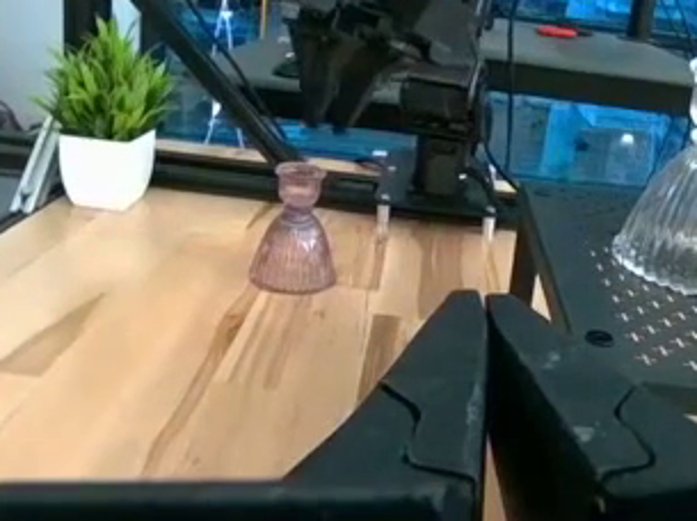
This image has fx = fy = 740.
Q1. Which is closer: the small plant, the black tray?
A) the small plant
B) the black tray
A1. B) the black tray

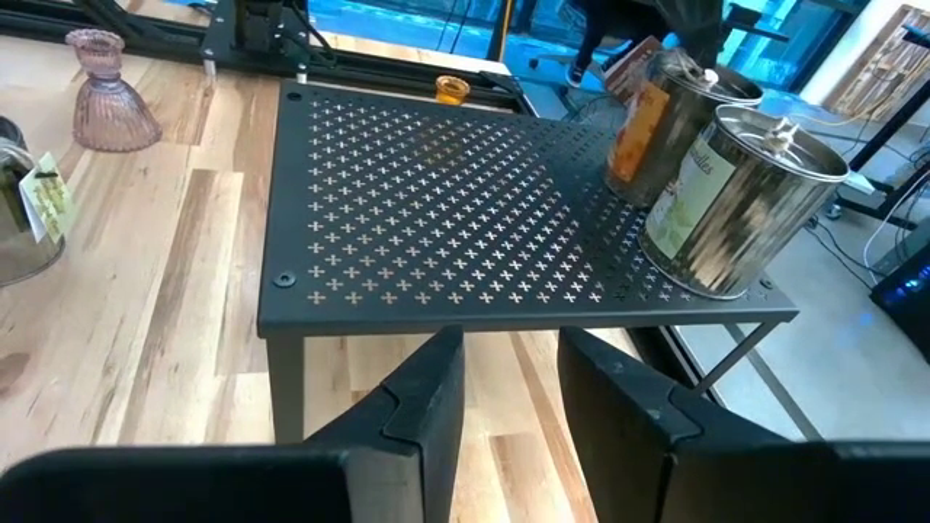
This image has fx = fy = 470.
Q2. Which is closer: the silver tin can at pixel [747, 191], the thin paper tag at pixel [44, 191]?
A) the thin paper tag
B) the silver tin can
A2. B) the silver tin can

